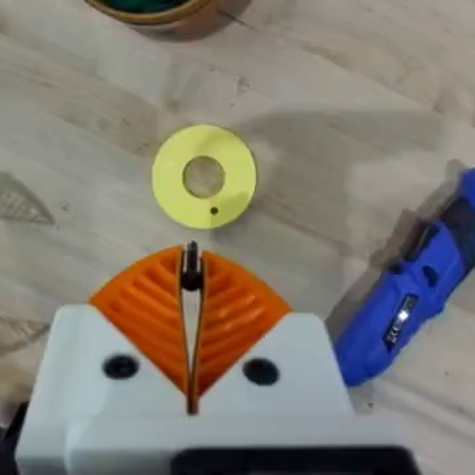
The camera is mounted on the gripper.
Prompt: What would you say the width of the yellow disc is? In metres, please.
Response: 0.087 meters.

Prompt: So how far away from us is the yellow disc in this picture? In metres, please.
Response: 0.402 meters.

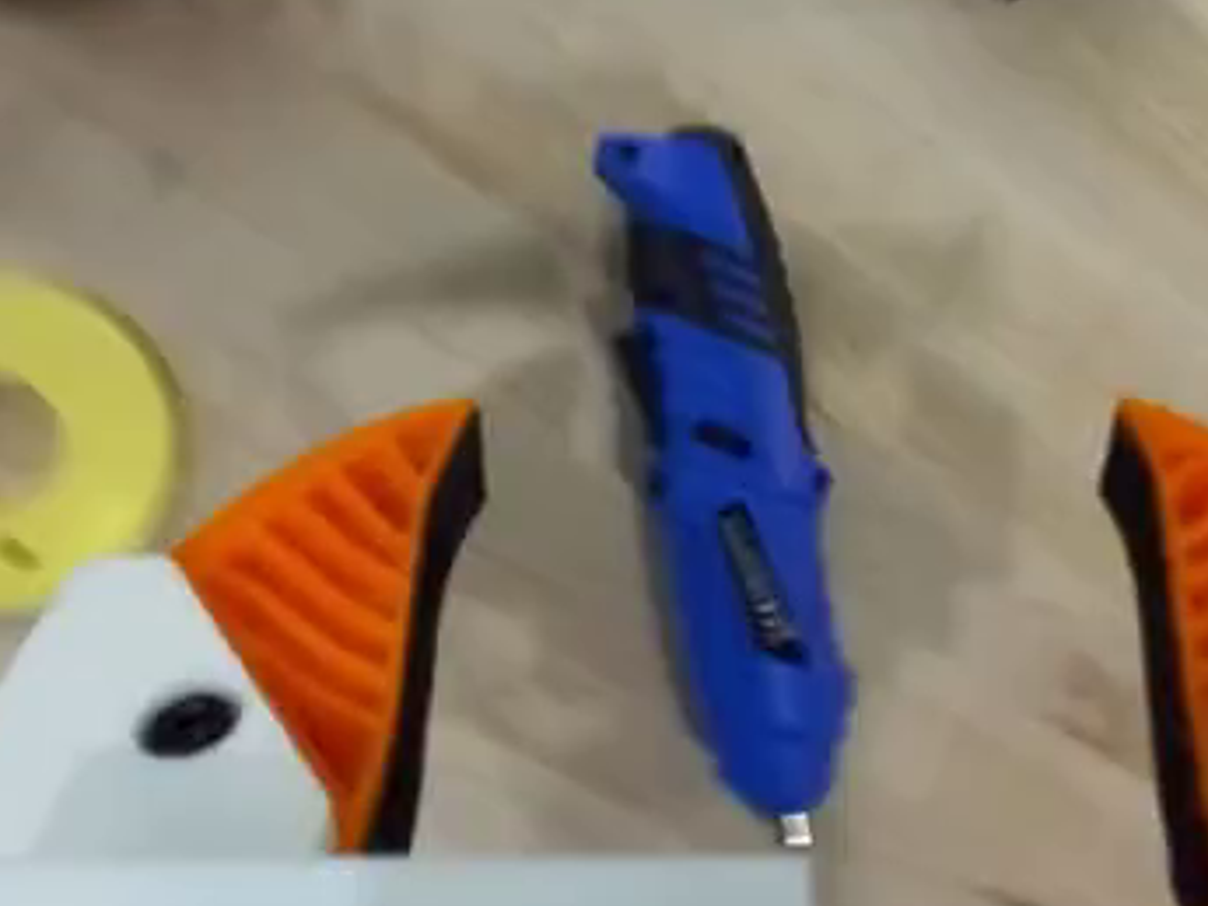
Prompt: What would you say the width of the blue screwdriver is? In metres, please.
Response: 0.051 meters.

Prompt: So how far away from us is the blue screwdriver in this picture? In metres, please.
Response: 0.361 meters.

